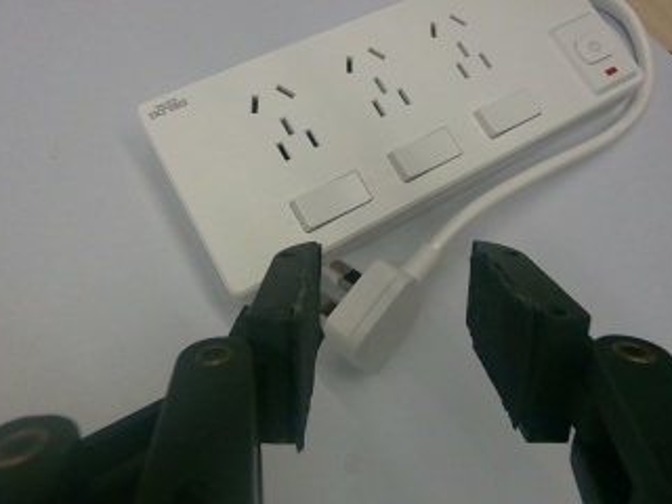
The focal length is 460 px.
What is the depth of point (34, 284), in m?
0.17
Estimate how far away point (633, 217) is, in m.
0.22
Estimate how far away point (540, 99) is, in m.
0.20
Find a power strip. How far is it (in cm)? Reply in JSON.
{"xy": [322, 141], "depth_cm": 17.9}
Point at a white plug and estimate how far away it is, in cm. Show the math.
Pixel: (372, 318)
Opposite edges: (344, 357), (406, 274)
Apparent size = √((406 - 344)² + (357 - 274)²) = 104 px
True size ≈ 3.5 cm
Depth = focal length · true size / apparent size = 460 · 3.5 / 104 = 15.5 cm
